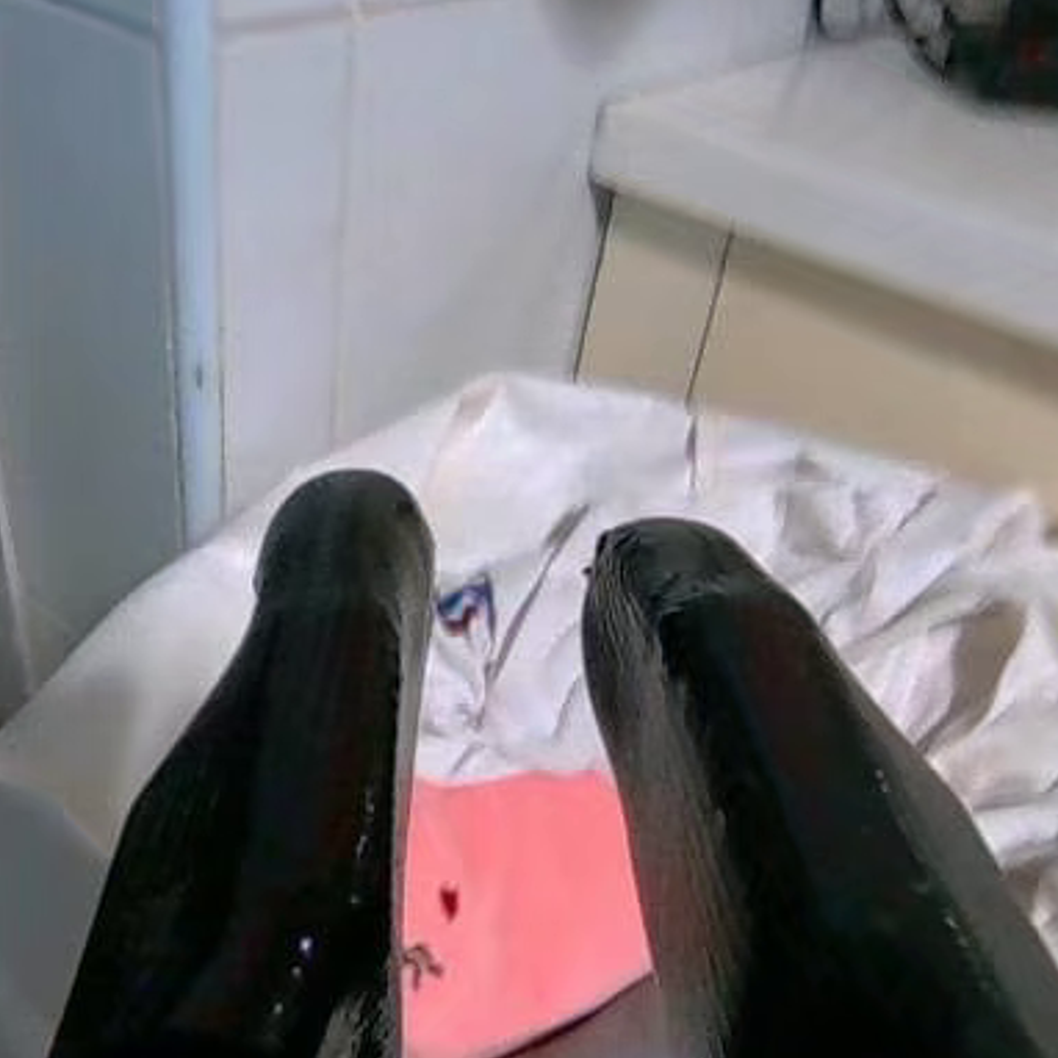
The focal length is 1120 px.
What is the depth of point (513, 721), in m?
0.374
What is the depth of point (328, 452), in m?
0.424
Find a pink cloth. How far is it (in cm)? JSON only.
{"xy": [513, 907], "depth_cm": 33.8}
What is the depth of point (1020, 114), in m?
0.519
